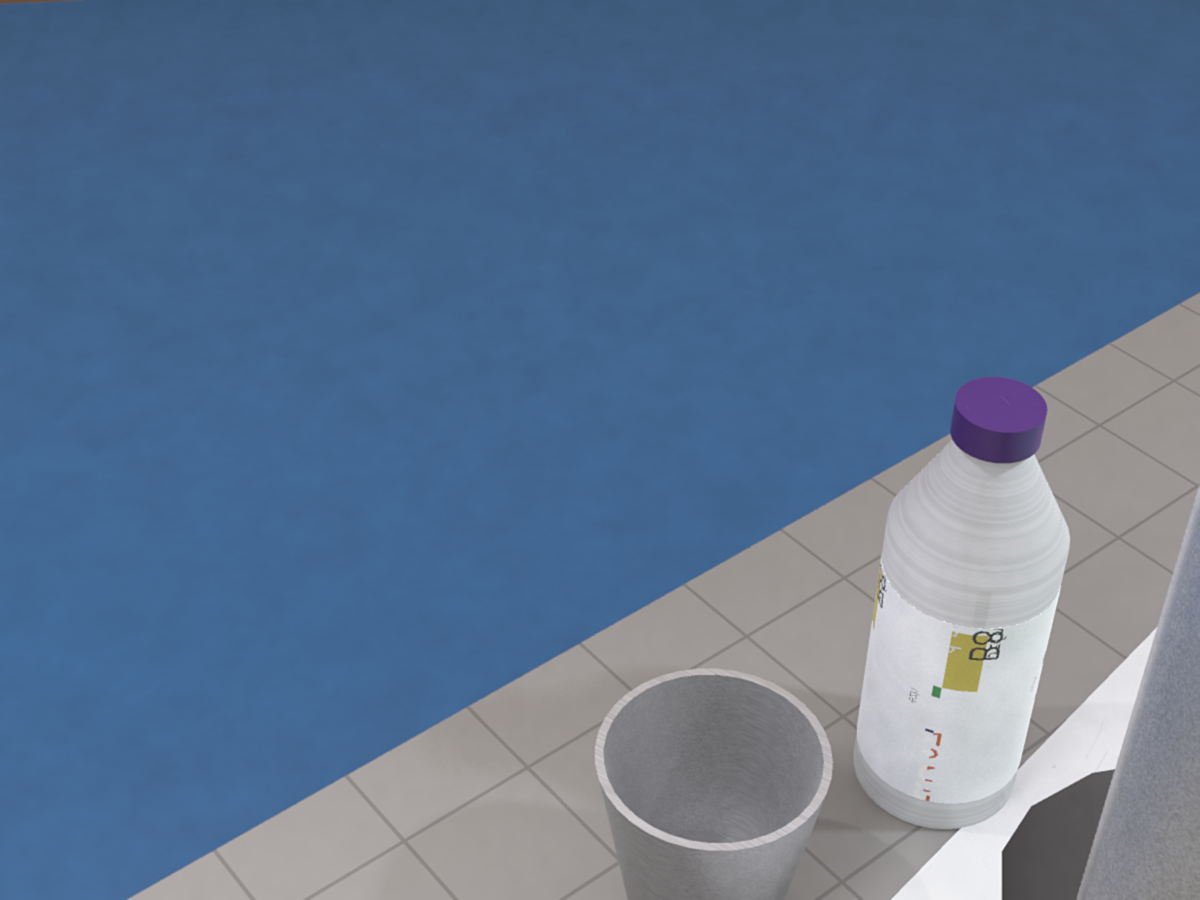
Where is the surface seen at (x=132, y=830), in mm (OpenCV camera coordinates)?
(-381, 310, 1452)

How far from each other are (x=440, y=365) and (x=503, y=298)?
14.4 cm

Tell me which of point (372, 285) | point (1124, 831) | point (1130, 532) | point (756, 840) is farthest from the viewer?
point (372, 285)

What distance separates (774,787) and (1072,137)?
186.3 centimetres

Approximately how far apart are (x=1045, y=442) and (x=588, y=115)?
1602mm

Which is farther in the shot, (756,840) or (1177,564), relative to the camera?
(756,840)

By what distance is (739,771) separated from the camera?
0.653 metres

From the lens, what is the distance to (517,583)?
1.680 metres

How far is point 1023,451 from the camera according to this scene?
58.1 centimetres

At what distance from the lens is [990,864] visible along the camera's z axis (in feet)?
2.173

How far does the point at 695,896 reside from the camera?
59.8 cm

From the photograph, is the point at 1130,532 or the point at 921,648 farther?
the point at 1130,532

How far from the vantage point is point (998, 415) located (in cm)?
58.1

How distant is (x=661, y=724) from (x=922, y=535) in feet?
0.385

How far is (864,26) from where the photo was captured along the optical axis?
258.9 cm

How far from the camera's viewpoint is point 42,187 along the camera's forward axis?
7.318 feet

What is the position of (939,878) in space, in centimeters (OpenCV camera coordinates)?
(12.5, 15.8, 65.7)

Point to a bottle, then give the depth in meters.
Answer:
[962, 616], 0.605 meters
